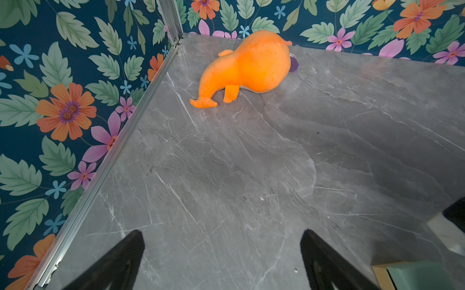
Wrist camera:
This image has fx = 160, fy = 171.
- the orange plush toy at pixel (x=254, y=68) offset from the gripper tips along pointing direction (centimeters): 29
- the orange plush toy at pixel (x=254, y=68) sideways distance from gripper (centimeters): right 6
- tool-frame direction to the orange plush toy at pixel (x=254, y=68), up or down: up
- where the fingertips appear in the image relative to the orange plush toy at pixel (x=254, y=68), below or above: below
